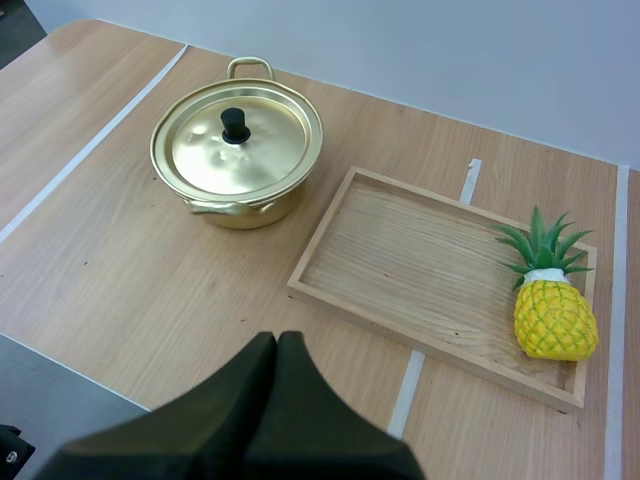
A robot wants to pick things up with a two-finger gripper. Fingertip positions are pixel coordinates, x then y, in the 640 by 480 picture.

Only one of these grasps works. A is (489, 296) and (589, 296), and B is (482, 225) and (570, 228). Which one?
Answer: A

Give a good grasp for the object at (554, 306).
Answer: [[504, 301], [592, 274]]

